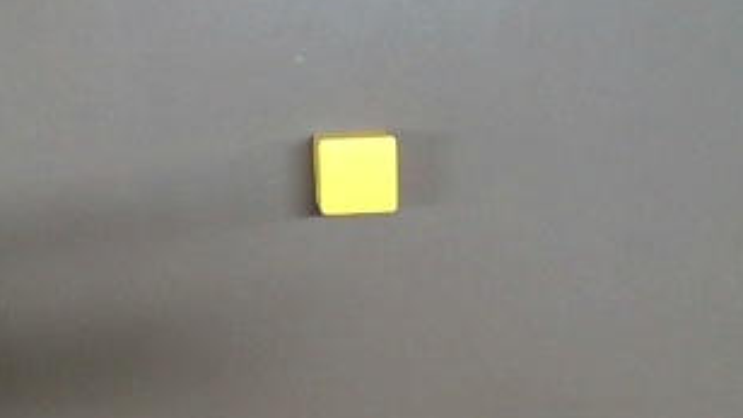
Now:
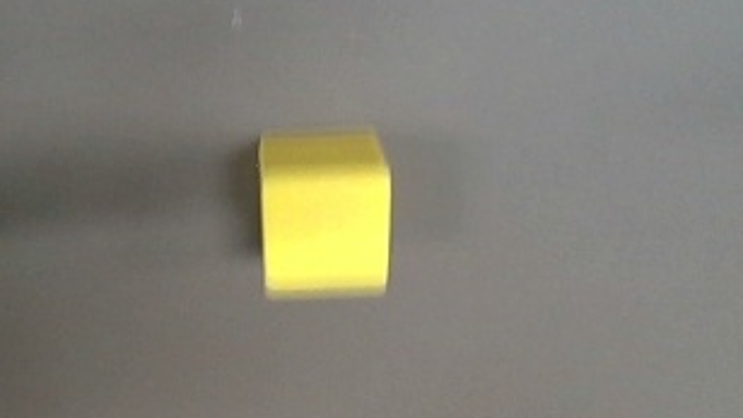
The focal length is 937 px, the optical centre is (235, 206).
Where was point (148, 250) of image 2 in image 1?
[245, 210]
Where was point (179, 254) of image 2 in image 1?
[266, 213]
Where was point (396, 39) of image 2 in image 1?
[401, 69]
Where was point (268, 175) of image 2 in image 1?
[321, 141]
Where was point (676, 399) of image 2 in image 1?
[605, 322]
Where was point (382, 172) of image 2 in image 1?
[396, 137]
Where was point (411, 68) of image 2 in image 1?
[411, 87]
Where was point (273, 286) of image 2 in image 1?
[330, 212]
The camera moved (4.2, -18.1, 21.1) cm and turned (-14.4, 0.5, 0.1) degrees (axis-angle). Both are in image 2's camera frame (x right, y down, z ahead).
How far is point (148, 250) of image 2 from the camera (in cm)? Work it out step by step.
Same point in image 1: (245, 210)
Lens distortion: small
Corrected for the turn = (245, 210) rotated by (14.4, -0.5, -0.1) degrees = (237, -30)
Shift in y = -30 - 250 = -280 px
Pixels from centre = -30 - 206 = -236 px
Depth = (focal length * move down - pixels from centre * move ahead) / shift = (937 * (-18.1) - (-236) * 21.1) / (-280) = (-16959.7 - (-4979.6)) / (-280) = -11980.1 / (-280) = 42.8 cm
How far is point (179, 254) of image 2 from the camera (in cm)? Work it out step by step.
Same point in image 1: (266, 213)
Lens distortion: small
Corrected for the turn = (266, 213) rotated by (14.4, -0.5, -0.1) degrees = (258, -27)
Shift in y = -27 - 254 = -281 px
Pixels from centre = -27 - 206 = -233 px
Depth = (focal length * move down - pixels from centre * move ahead) / shift = (937 * (-18.1) - (-233) * 21.1) / (-281) = (-16959.7 - (-4916.3)) / (-281) = -12043.4 / (-281) = 42.9 cm
